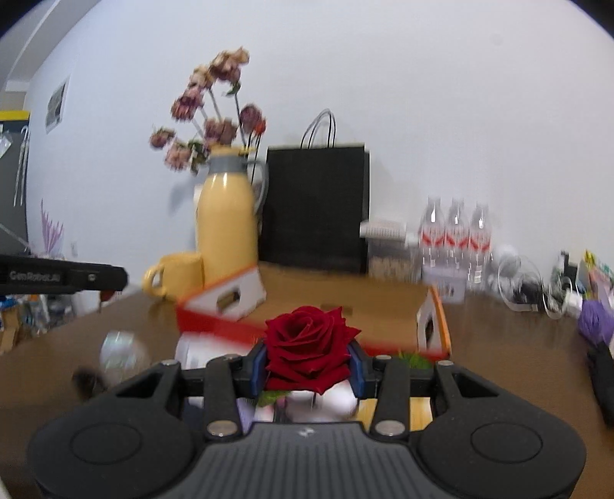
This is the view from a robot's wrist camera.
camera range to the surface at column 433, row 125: 59.8 cm
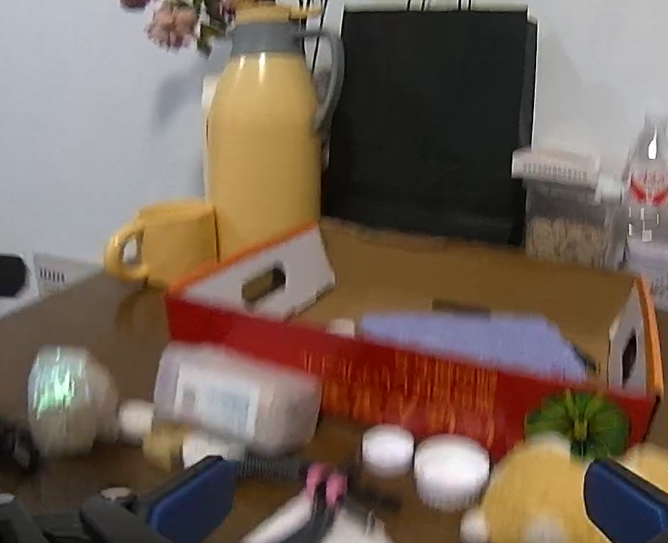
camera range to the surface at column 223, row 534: 24.4 cm
